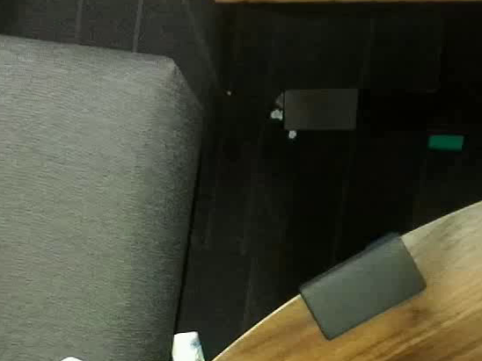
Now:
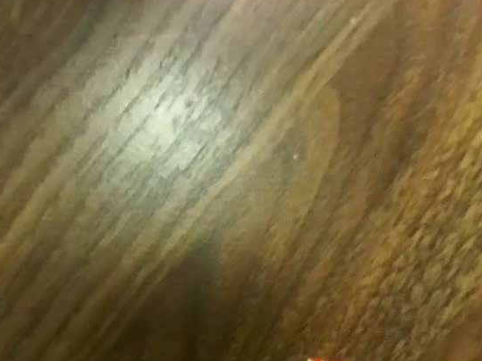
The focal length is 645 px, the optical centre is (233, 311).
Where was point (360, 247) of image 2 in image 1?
out of view
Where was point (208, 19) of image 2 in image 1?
out of view
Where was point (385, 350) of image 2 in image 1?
out of view
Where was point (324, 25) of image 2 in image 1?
out of view
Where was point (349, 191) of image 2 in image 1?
out of view
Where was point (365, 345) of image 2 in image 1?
out of view
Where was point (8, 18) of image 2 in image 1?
out of view
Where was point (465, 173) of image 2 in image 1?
out of view
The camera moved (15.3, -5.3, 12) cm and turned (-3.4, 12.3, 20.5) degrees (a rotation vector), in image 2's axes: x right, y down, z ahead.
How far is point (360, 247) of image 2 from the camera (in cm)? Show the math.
In image 1: out of view, so can't triangulate
Depth by eye ≈ 18.8 cm
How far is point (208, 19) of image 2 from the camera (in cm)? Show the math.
In image 1: out of view, so can't triangulate
Depth by eye ≈ 17.4 cm
